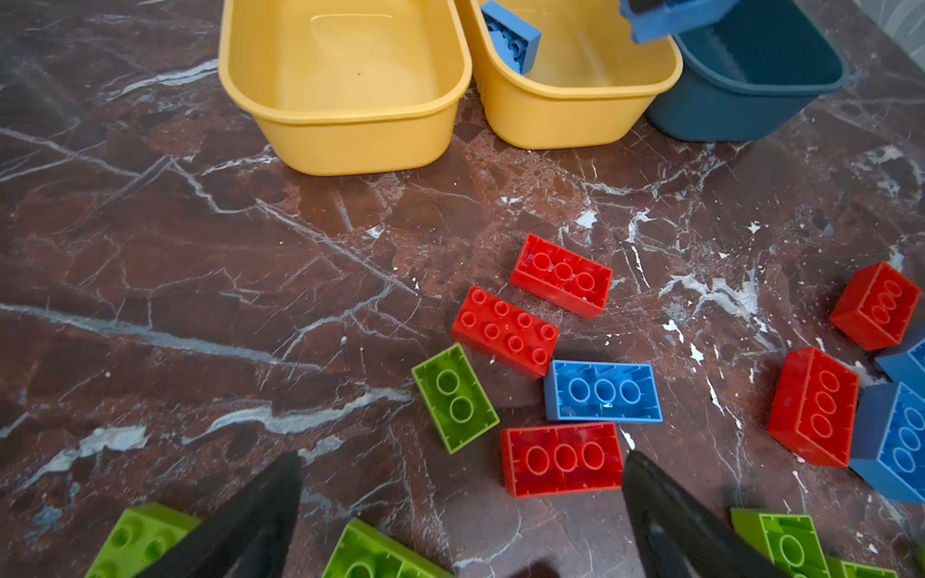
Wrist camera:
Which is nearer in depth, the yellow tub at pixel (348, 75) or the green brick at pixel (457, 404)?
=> Going with the green brick.
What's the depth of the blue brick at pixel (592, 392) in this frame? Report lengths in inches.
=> Somewhere near 7.8 in.
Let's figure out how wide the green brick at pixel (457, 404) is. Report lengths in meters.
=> Around 0.032 m, I'd say.
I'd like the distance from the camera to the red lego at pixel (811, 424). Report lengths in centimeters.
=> The depth is 20.3 cm.
